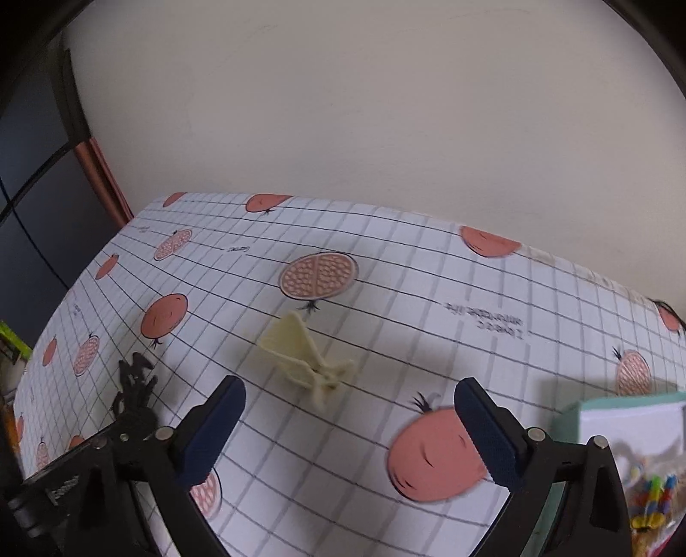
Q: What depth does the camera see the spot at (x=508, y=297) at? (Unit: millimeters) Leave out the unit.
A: 193
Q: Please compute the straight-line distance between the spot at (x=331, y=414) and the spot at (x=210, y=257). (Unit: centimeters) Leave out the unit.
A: 23.4
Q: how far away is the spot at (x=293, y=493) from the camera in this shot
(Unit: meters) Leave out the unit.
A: 0.128
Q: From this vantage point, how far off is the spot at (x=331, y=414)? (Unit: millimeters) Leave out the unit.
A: 159
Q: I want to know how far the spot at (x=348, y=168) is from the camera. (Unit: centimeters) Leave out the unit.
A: 32.2
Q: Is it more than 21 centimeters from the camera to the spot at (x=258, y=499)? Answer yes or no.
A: No.
